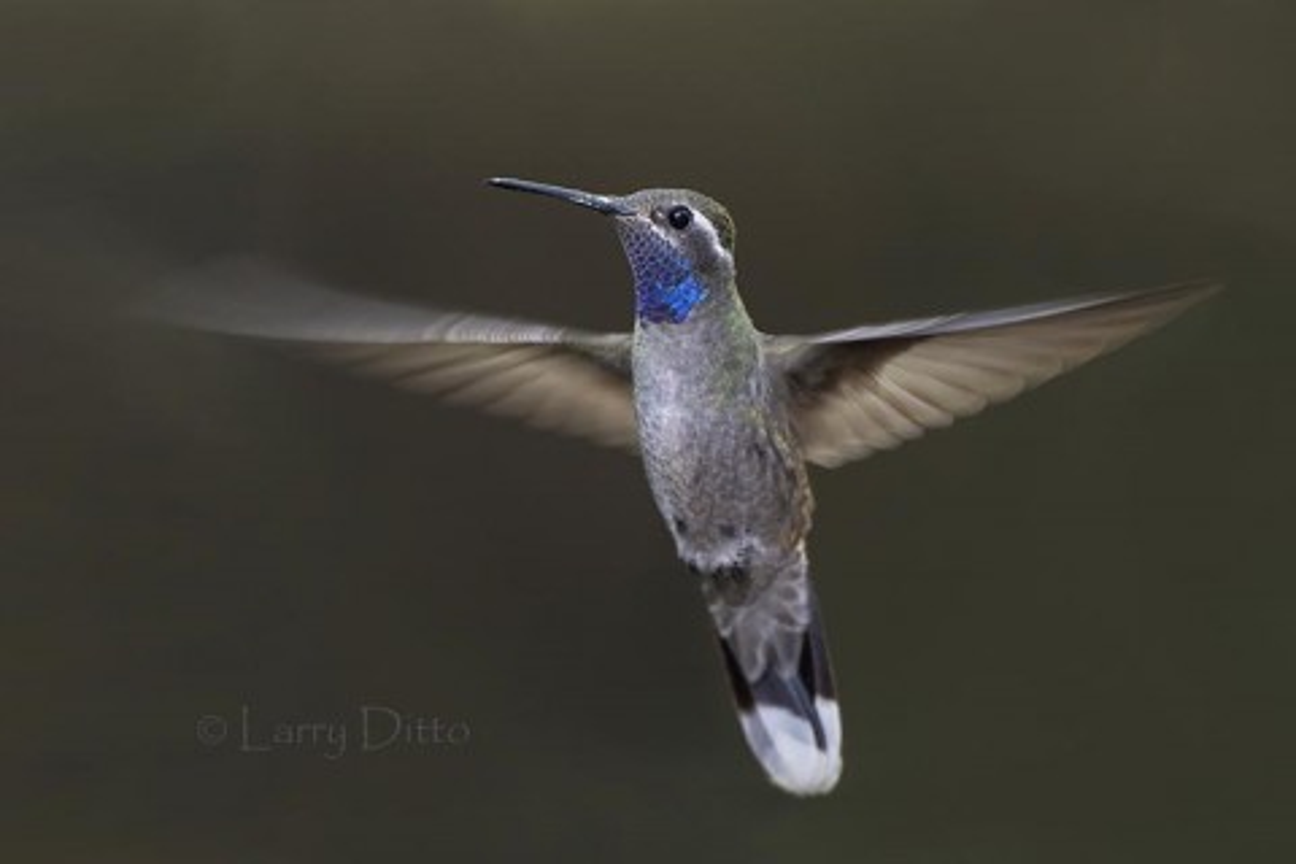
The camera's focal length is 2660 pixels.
How far into the scene is the hummingbird at column 703, row 414, counting from the camera?
40.9 cm
How much distance separates the camera from the spot at column 838, row 363?
42.4 cm
Let me know whether the spot at column 789, row 579 is farther from the camera than 100 cm. Answer yes or no.
no
Depth estimate for the spot at column 606, row 411, please.
44.9 cm
What's the camera's distance to the spot at column 781, row 438?
42.4 cm
